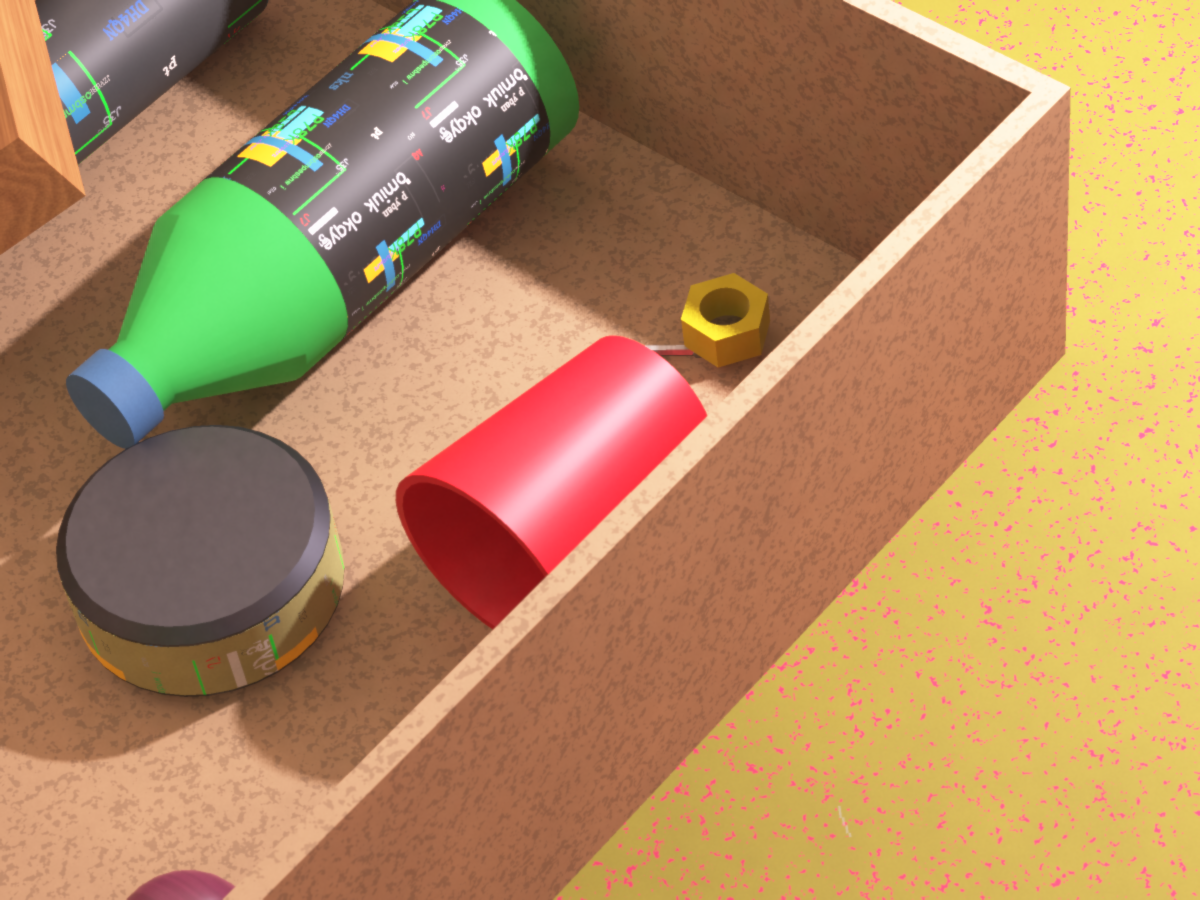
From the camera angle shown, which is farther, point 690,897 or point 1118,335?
point 1118,335

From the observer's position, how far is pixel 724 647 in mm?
924

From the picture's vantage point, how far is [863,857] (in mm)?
912

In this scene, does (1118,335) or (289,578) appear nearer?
(289,578)

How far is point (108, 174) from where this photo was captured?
43.90 inches

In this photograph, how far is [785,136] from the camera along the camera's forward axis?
3.393ft

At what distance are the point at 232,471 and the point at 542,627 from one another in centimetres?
18.1

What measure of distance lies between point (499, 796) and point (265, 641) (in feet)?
0.414

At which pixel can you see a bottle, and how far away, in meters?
(331,209), 1.002 meters

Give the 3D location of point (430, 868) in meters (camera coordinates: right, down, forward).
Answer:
(-0.045, 0.112, 0.845)

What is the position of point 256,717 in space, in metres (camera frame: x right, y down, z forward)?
(-0.104, 0.081, 0.961)

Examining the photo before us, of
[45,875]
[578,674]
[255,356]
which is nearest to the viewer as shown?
[578,674]

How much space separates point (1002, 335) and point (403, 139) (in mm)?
202

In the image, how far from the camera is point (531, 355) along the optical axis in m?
1.042

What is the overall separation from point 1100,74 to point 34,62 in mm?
365

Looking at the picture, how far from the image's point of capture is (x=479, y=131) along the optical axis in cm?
103.1

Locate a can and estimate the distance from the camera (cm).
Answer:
[201,560], 95.7 cm

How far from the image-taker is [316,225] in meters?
0.998

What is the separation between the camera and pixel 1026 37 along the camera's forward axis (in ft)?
3.662
